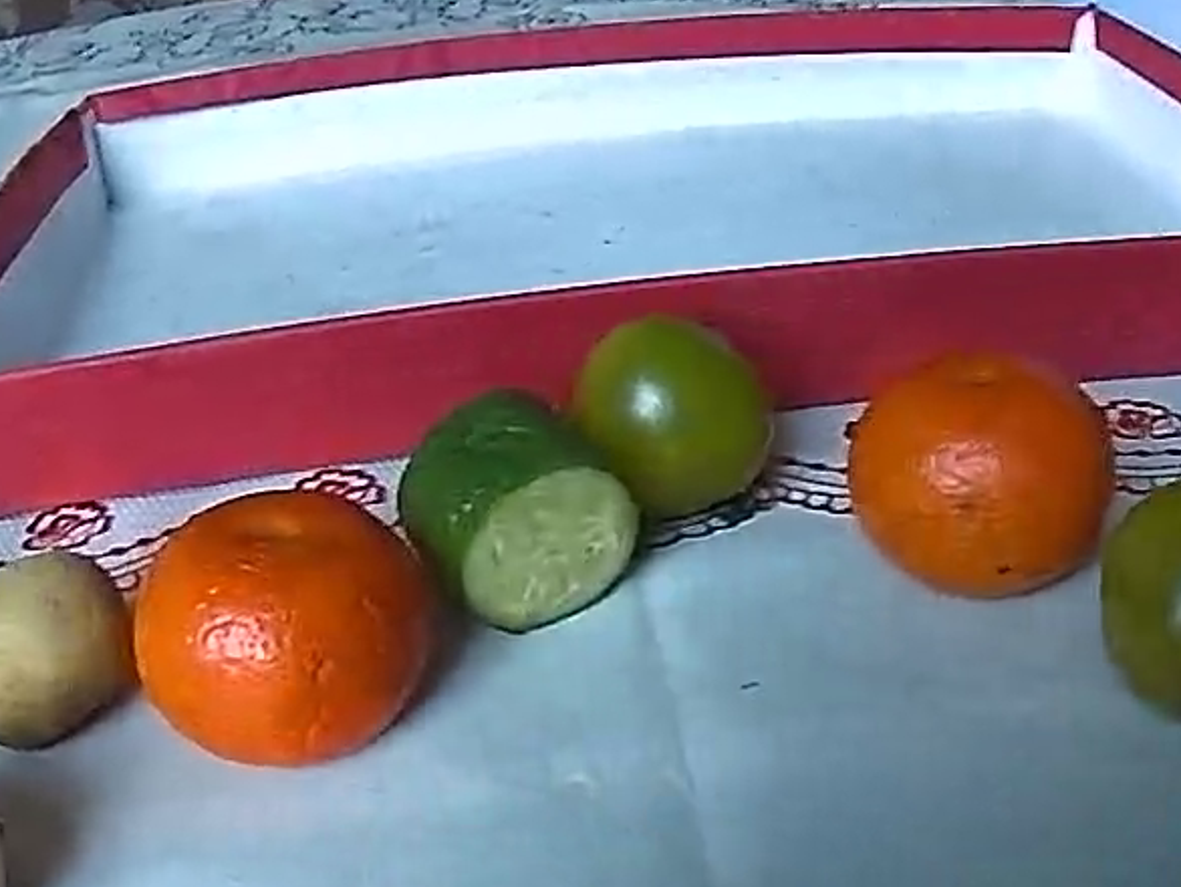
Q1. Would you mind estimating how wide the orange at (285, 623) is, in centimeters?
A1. 4.3cm

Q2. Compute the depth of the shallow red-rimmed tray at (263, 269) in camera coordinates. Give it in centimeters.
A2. 36.4cm

